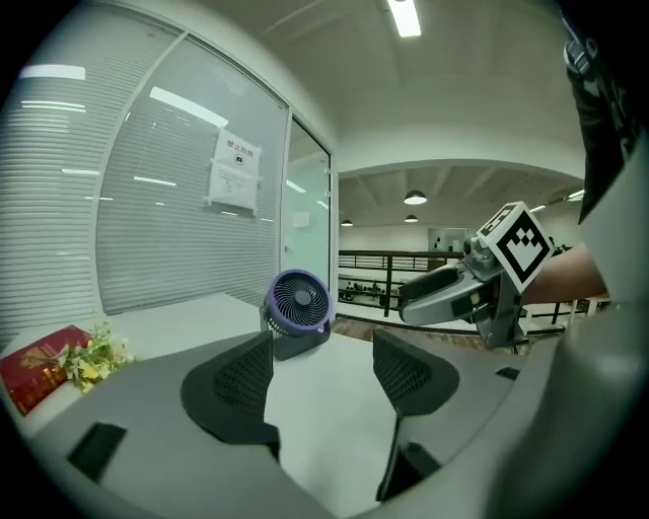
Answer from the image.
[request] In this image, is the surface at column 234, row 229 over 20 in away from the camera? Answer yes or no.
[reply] yes
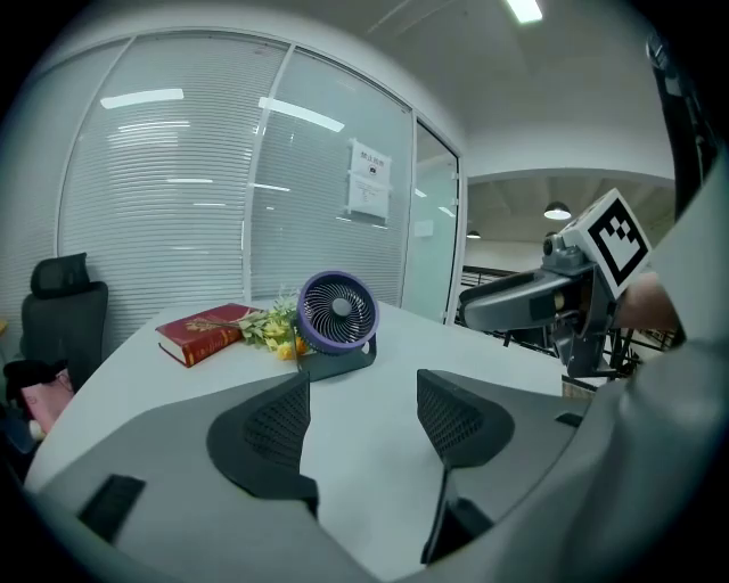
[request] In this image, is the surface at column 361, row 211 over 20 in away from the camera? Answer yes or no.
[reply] yes
